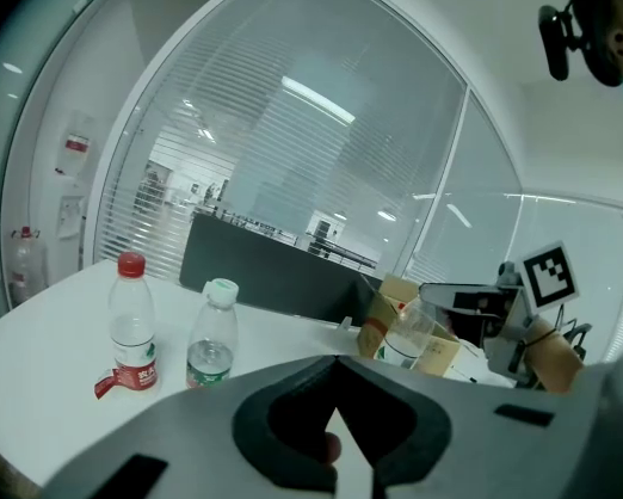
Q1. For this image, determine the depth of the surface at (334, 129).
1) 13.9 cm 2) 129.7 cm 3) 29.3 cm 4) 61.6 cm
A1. 4)

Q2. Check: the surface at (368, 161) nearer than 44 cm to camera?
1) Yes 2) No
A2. 2)

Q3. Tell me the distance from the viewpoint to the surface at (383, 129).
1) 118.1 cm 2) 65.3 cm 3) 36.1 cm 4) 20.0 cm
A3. 2)

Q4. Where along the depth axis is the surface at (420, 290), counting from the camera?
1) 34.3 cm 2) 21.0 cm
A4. 2)

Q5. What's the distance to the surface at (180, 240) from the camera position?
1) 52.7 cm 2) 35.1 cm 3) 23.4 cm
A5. 1)

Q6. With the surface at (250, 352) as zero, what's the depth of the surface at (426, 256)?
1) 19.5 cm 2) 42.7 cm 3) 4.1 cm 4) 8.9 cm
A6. 2)

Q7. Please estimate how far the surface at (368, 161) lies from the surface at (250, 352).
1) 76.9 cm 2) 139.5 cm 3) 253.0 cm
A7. 1)

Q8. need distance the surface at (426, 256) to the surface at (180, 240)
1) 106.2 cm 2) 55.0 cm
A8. 1)

